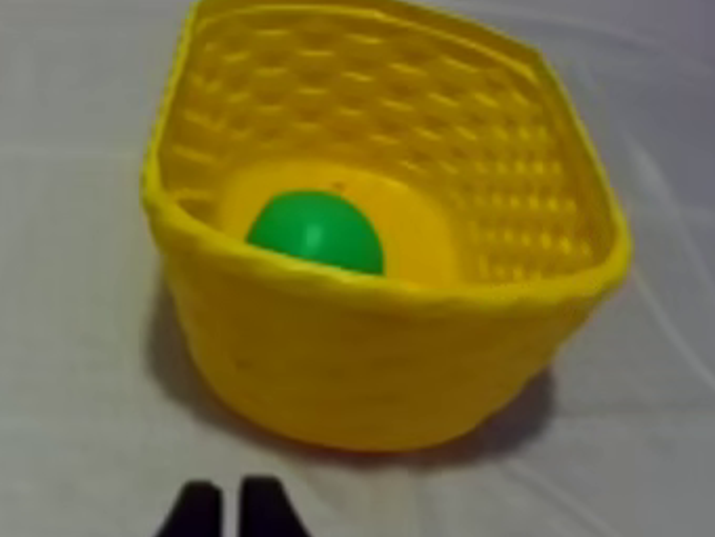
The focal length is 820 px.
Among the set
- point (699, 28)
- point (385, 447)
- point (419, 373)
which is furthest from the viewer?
point (699, 28)

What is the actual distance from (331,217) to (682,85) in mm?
515

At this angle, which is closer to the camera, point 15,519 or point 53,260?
point 15,519

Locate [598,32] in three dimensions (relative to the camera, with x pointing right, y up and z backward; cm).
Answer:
(22.3, 21.6, -70.7)

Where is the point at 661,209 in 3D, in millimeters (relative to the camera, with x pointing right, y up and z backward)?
(207, 42, -530)

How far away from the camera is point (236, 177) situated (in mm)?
426

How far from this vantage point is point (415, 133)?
45.0cm

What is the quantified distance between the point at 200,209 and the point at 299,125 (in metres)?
0.094

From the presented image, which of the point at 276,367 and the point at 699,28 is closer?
the point at 276,367

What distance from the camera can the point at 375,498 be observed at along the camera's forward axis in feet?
1.024

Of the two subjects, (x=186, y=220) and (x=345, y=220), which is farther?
(x=345, y=220)

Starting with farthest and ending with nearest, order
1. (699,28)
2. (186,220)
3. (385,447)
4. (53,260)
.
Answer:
(699,28), (53,260), (385,447), (186,220)

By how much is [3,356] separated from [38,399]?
2.8 cm

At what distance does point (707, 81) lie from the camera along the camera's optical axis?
73.8 centimetres

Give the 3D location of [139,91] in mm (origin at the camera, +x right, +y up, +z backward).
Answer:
(-133, 111, -489)

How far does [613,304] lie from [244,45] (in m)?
0.240

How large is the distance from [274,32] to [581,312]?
0.711ft

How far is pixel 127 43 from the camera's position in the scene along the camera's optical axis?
529 mm

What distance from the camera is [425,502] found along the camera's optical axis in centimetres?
31.6

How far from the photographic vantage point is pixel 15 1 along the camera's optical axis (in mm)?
551

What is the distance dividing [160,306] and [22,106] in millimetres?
183

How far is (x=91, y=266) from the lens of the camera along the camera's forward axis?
36.8 centimetres

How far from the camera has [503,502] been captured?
0.324m
